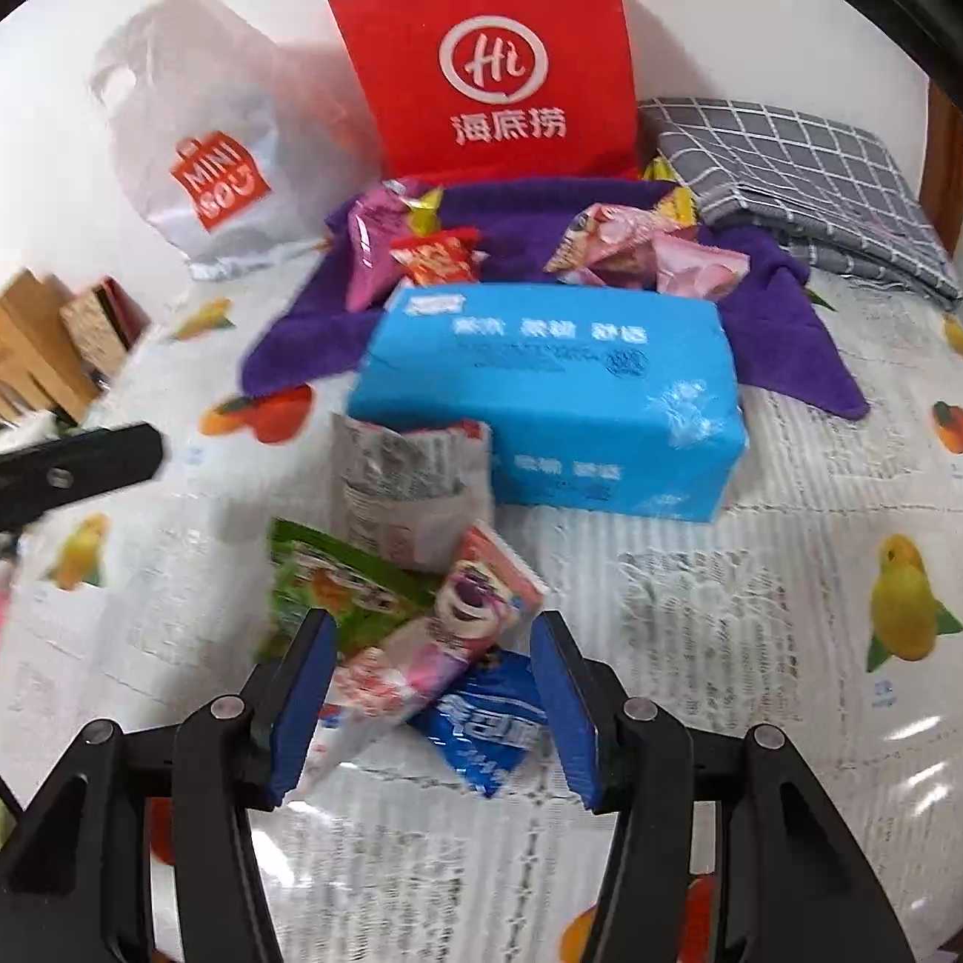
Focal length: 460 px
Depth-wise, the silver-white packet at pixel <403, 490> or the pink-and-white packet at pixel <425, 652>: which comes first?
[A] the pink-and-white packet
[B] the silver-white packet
A
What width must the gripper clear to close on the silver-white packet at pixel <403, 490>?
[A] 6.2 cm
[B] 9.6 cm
A
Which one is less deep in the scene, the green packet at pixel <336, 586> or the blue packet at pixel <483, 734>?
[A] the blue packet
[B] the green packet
A
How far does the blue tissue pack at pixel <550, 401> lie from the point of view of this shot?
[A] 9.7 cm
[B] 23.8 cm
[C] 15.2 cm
C
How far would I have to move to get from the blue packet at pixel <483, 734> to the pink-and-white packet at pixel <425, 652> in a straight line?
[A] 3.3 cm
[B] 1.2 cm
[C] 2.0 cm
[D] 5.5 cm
A
